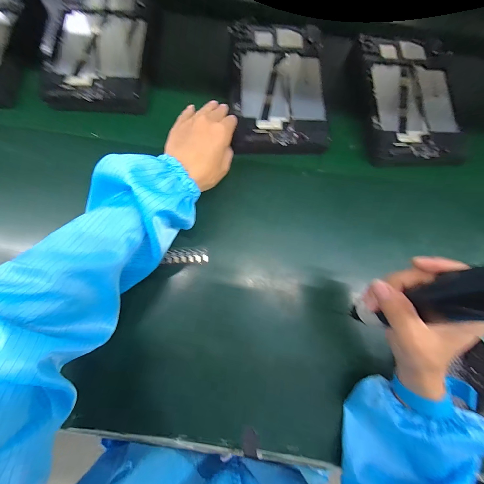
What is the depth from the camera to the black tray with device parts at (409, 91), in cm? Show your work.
Opposite edges: (409, 40), (409, 165)
Actual size parallel to the image plane ≈ 21.0 cm
Size in the image = 165 - 40 = 125 px
Focal length ≈ 230 px
Depth = focal length · actual size / size in the image = 230 · 21.0 / 125 = 38.6 cm
